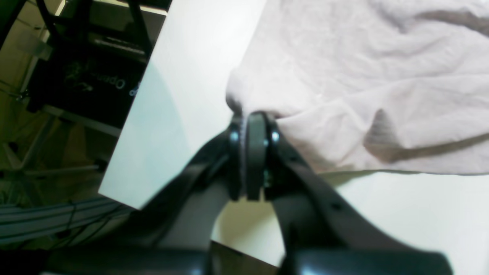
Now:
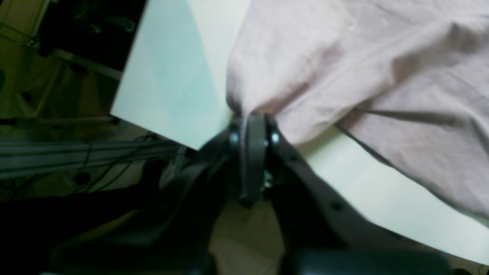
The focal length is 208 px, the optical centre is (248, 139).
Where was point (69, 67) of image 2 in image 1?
[57, 118]
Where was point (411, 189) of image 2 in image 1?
hidden
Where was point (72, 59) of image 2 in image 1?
[62, 115]
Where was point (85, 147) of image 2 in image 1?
[70, 209]
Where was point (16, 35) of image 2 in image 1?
[7, 88]
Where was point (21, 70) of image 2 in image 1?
[9, 121]
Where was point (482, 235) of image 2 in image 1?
out of view
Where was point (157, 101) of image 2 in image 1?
[141, 180]
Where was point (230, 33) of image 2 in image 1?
[206, 121]
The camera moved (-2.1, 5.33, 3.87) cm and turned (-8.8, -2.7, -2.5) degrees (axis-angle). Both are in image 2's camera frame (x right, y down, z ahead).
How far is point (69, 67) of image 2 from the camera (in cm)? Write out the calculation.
Match in image 1: (57, 118)
Lens distortion: small
Without the rotation = (57, 118) rotated by (8.8, 2.7, 2.5) degrees = (71, 78)
Disparity in y = 78 - 67 = 11 px
Pixels from centre = 78 - 139 = -61 px
Depth = (focal length * move down - pixels from centre * move ahead) / disparity = (208 * 5.33 - (-61) * 3.87) / 11 = (1108.64 - (-236.07)) / 11 = 1344.71 / 11 = 122.2 cm
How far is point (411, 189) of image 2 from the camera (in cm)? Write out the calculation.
Match in image 1: hidden, so can't triangulate
Depth by eye: about 20.6 cm
